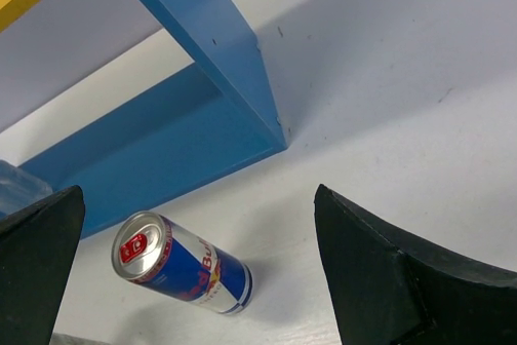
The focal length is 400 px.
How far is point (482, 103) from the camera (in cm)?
33.9
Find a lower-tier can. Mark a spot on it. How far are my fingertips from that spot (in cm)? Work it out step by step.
Where the fingertips would meet: pixel (196, 198), depth ≈ 14.9 cm
Lower-tier can: pixel (158, 255), depth ≈ 27.9 cm
Forward = object depth - fingertip depth = 27.9 - 14.9 = 13.0 cm
Right of the fingertips ≈ -3.1 cm
Down from the fingertips ≈ 5.5 cm
Total distance = sqrt(forward^2 + right^2 + down^2) = sqrt(13.0^2 + (-3.1)^2 + 5.5^2) = 14.5 cm
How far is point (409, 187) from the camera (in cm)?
33.8
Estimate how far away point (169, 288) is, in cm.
29.6
